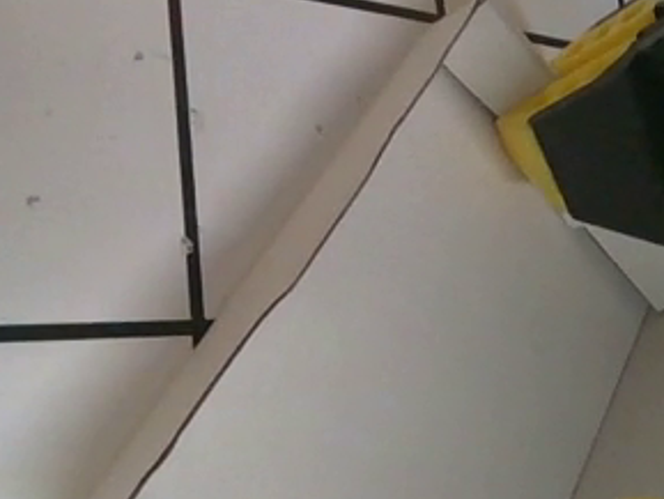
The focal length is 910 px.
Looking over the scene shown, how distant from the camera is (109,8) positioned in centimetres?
23.5

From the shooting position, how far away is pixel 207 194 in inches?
9.47

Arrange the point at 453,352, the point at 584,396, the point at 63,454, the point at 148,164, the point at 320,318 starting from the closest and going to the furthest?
the point at 63,454 → the point at 148,164 → the point at 320,318 → the point at 453,352 → the point at 584,396

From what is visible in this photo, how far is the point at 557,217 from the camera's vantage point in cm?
31.7

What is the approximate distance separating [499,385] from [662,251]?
83 mm

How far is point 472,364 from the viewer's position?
0.281 m

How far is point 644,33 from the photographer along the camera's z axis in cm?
25.4

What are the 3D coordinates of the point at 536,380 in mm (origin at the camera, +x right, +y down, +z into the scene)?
(65, 42, 296)

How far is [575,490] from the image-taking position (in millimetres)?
296

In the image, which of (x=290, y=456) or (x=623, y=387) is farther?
(x=623, y=387)

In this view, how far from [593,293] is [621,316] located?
0.015 meters

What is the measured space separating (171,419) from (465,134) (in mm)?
140

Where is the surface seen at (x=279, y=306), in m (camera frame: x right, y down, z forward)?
(-0.014, 0.015, 0.245)

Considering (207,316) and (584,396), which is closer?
(207,316)

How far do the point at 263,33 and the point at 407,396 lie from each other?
113 mm

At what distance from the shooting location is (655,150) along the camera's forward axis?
0.247 metres

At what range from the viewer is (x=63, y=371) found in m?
0.209

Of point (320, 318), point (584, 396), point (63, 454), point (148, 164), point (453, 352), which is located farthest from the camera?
point (584, 396)

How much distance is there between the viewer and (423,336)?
0.273m

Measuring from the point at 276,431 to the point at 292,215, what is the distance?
0.059m

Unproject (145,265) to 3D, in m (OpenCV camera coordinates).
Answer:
(-0.047, 0.004, 0.226)

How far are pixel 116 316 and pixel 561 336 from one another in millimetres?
156

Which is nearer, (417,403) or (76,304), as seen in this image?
(76,304)
